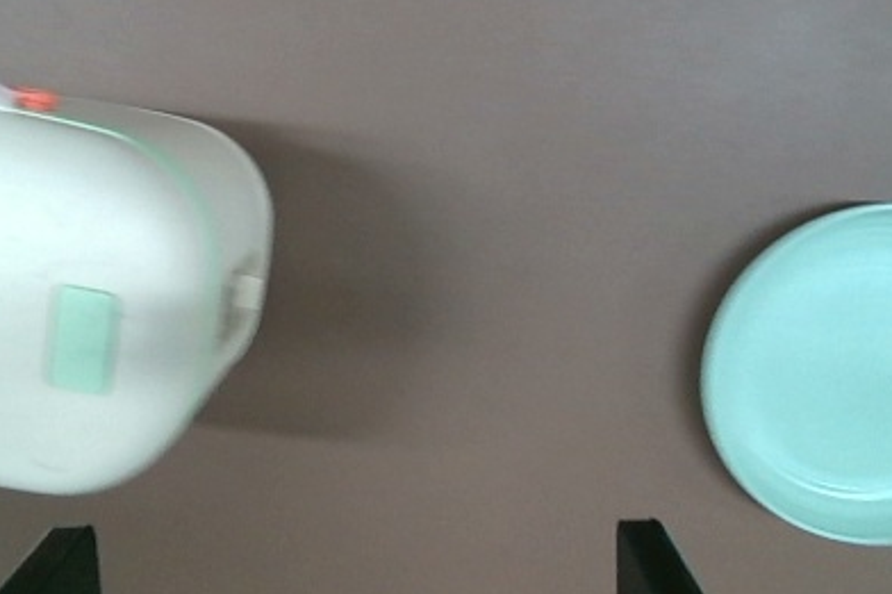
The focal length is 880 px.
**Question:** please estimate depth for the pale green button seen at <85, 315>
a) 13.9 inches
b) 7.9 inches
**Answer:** a

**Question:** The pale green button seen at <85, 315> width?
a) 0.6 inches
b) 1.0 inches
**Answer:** b

